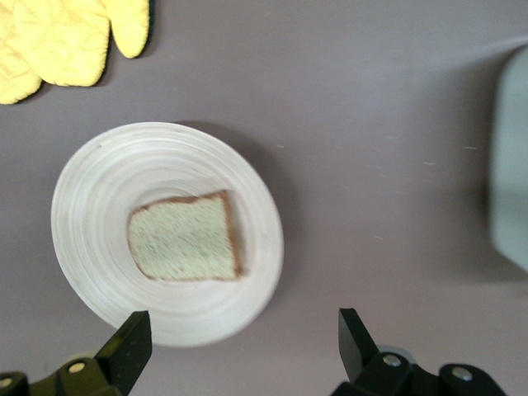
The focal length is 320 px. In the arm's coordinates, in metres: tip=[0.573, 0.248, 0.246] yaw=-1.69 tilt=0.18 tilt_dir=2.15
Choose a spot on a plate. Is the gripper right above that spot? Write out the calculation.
Plate: at (134, 165)
Spot straight below the gripper: (283, 199)
Gap right in the image ≈ -0.183 m
Gap up in the image ≈ 0.047 m
Image right, in the arm's axes = (cos(yaw), sin(yaw)) = (cos(-1.69), sin(-1.69)) = (-0.119, -0.993)
Image up, in the arm's axes = (-sin(yaw), cos(yaw)) = (0.993, -0.119)
Move = gap right * image right + gap up * image up = -0.183 * (-0.119, -0.993) + 0.047 * (0.993, -0.119) = (0.068, 0.176) m
Goal = tip + move = (0.573, 0.248) + (0.068, 0.176) = (0.641, 0.424) m
Length of the move = sqrt(0.068^2 + 0.176^2) = 0.189 m
Lined up (within 0.02 m)? 0.189 >= 0.02, so no
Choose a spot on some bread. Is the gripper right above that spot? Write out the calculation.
Bread: at (182, 239)
Spot straight below the gripper: (283, 199)
Gap right in the image ≈ -0.124 m
Gap up in the image ≈ -0.046 m
Image right, in the arm's axes = (cos(yaw), sin(yaw)) = (cos(-1.69), sin(-1.69)) = (-0.119, -0.993)
Image up, in the arm's axes = (-sin(yaw), cos(yaw)) = (0.993, -0.119)
Move = gap right * image right + gap up * image up = -0.124 * (-0.119, -0.993) + (-0.046) * (0.993, -0.119) = (-0.031, 0.129) m
Goal = tip + move = (0.573, 0.248) + (-0.031, 0.129) = (0.542, 0.377) m
Length of the move = sqrt((-0.031)^2 + 0.129^2) = 0.133 m
Lined up (within 0.02 m)? 0.133 >= 0.02, so no
